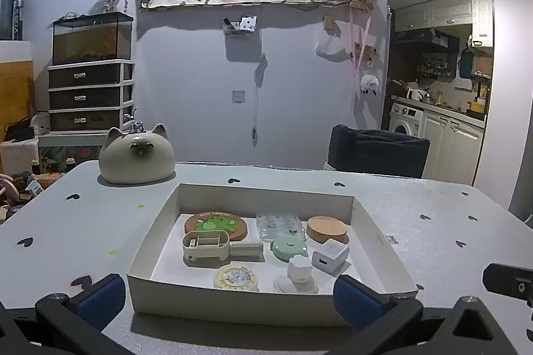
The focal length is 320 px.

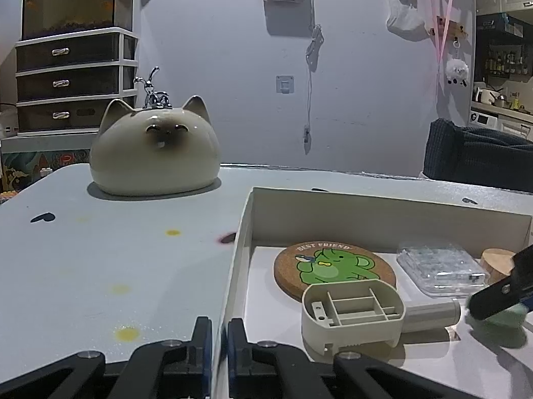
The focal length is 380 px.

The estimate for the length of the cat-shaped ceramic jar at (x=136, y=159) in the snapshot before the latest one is 17.2 cm.
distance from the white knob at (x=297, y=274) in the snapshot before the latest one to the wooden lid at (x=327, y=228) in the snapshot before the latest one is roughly 15.4 cm
